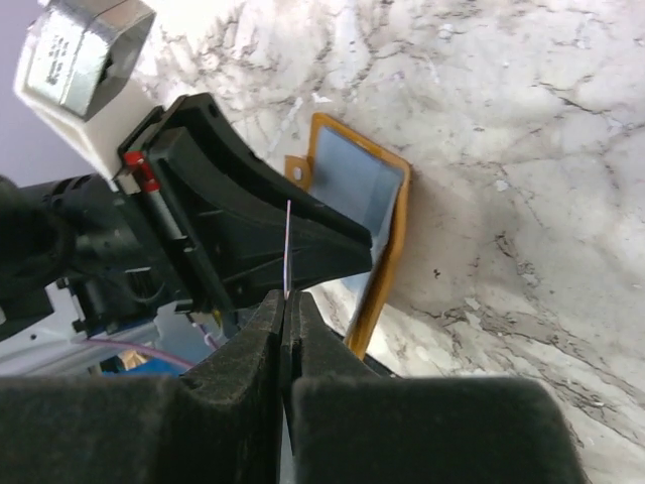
From the viewpoint of this photo, the spot at pixel <418, 301> is 27 cm away.
Looking through the camera, the spot at pixel <328, 244> is about 22 cm away.
The depth of the spot at pixel <311, 73> is 28 cm.
In this image, the depth of the spot at pixel <557, 254> is roughly 19 cm.
From where the picture was taken, the spot at pixel <389, 364> is about 31 cm away.
Going straight from the spot at pixel <311, 73> to the spot at pixel <328, 244> covers 12 cm.
Between the spot at pixel <528, 216> and the spot at pixel <320, 297>, the one closer to the camera is the spot at pixel <528, 216>.
As the crow flies, the spot at pixel <418, 301> to the spot at pixel <528, 216> is 9 cm.
